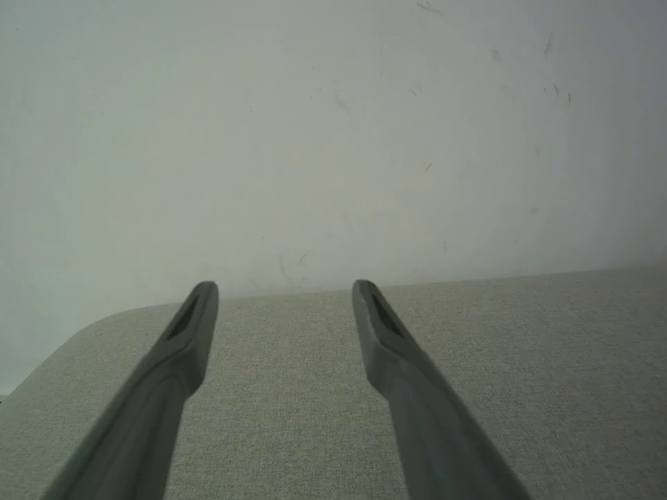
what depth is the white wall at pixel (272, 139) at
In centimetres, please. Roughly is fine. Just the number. 49
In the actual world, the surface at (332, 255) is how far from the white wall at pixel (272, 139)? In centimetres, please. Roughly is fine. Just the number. 21
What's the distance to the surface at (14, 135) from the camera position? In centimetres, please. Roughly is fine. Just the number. 48
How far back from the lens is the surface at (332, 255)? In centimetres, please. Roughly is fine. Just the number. 58
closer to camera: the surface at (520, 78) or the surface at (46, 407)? surface at (46, 407)
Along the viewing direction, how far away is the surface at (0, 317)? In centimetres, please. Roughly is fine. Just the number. 65
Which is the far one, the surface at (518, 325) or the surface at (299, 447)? surface at (518, 325)
